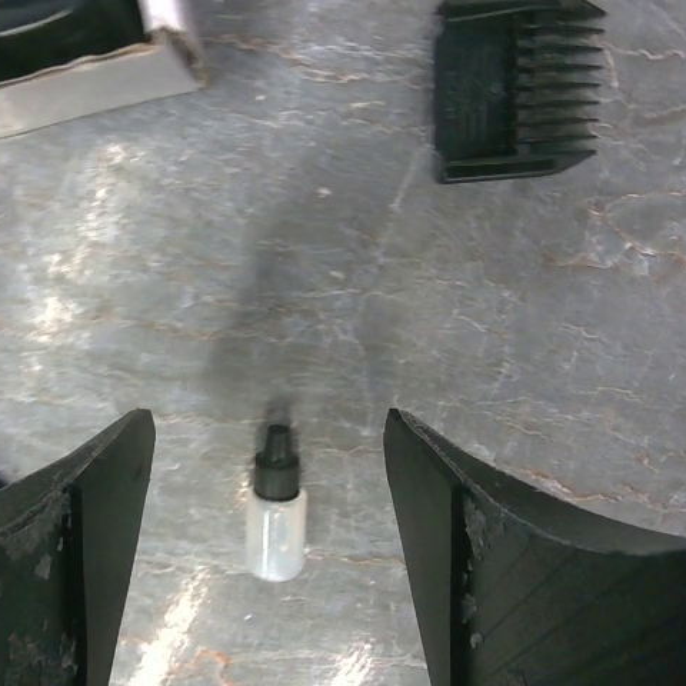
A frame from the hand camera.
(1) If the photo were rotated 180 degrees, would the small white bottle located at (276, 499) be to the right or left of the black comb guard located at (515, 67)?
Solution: right
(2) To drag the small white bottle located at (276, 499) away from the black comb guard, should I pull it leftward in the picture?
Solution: yes
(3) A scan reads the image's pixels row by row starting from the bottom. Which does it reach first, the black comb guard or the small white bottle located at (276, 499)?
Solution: the small white bottle
